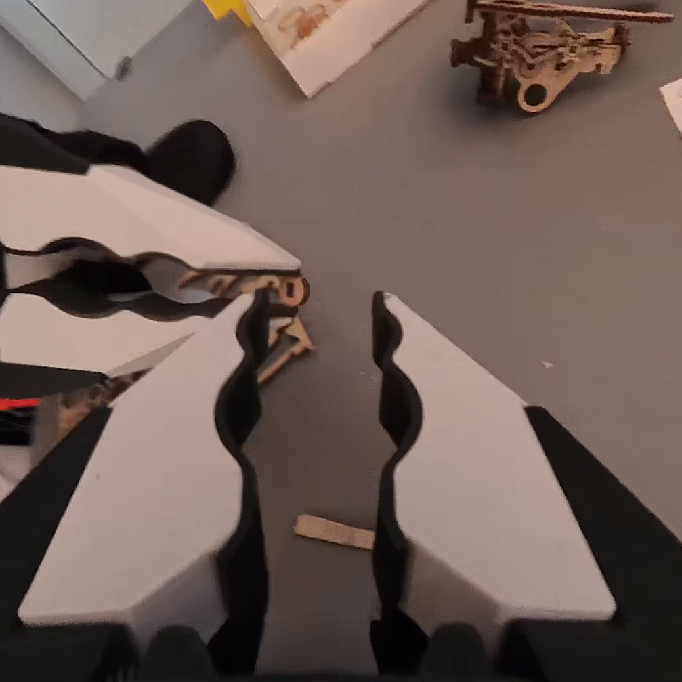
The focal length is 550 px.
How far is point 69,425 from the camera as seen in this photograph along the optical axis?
35.4 cm

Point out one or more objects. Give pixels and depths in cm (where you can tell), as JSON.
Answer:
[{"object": "ring", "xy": [294, 290]}, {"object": "partly built wooden model", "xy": [540, 44], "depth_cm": 25.3}, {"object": "wood scrap", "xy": [332, 533], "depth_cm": 21.5}]

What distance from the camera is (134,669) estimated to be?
0.064 m

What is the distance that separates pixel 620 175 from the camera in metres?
0.231

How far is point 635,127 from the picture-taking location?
239 mm

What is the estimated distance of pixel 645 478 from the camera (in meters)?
0.173
